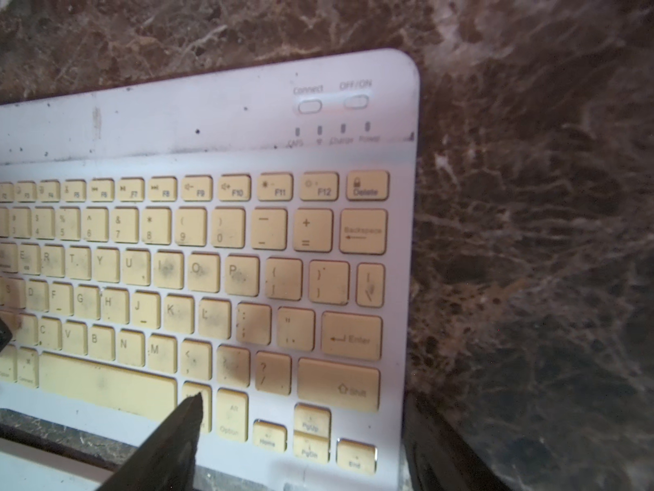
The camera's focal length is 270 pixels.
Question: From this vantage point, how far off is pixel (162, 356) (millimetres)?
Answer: 109 millimetres.

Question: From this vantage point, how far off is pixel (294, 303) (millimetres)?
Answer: 100 millimetres.

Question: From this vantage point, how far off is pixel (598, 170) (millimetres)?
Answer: 89 millimetres.

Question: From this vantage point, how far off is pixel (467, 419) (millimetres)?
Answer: 96 millimetres.

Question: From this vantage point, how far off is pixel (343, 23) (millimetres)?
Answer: 101 millimetres.

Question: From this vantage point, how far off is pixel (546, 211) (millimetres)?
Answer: 91 millimetres.

